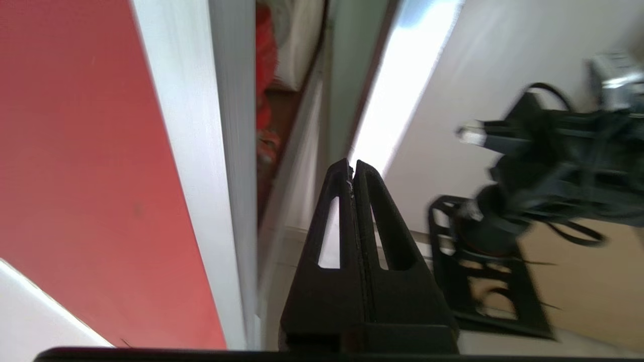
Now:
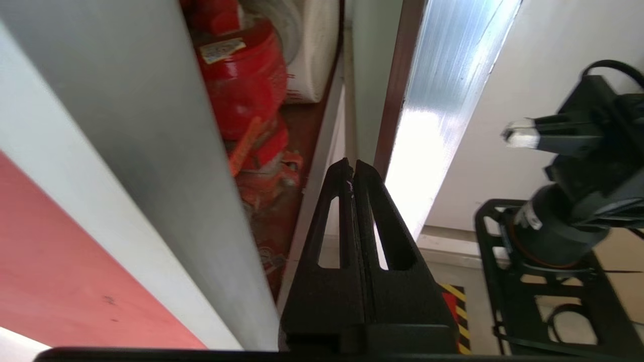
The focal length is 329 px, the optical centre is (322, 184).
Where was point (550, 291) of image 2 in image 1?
[483, 275]
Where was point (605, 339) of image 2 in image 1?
[522, 316]
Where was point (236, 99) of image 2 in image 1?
hidden
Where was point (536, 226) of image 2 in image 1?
[478, 218]
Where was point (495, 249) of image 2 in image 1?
[440, 237]
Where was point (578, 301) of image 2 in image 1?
[505, 286]
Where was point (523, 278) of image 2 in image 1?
[463, 263]
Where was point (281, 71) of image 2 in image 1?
[273, 53]
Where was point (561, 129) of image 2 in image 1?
[503, 132]
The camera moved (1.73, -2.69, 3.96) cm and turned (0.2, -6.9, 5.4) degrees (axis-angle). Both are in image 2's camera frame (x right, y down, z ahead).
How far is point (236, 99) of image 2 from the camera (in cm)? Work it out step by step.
In image 1: hidden, so can't triangulate
Estimated depth ≈ 30.1 cm
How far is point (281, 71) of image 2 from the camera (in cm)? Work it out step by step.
In image 1: (273, 53)
Lens distortion: small
Without the rotation = (273, 53) rotated by (-0.2, 6.9, -5.4) degrees = (301, 59)
Shift in x = 301 - 281 = 20 px
Pixels from centre = 301 - 322 = -21 px
Depth = (focal length × move right - pixels from centre × move ahead) / shift = (329 × 1.73 - (-21) × 3.96) / 20 = (569.17 - (-83.16)) / 20 = 652.33 / 20 = 32.6 cm
